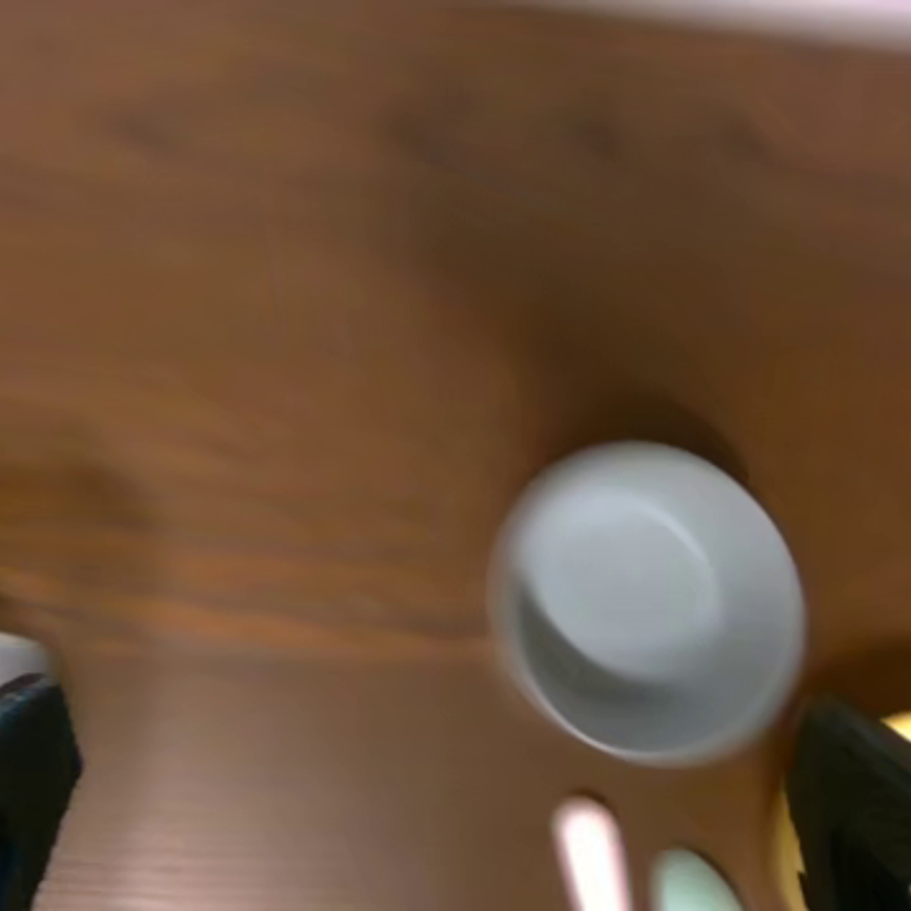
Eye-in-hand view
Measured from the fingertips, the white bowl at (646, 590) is 11.3 inches away.
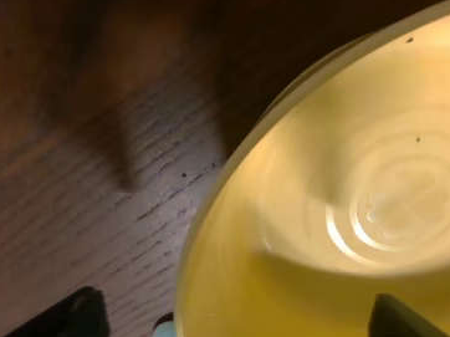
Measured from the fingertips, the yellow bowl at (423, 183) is 2.5 inches away.
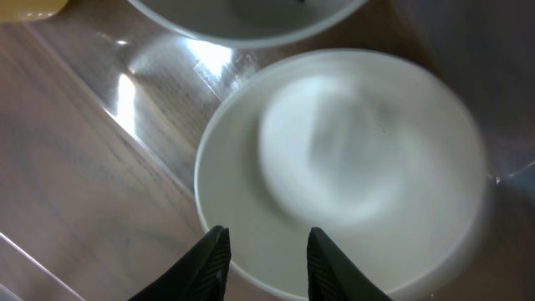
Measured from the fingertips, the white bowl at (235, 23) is 4.4 inches away.
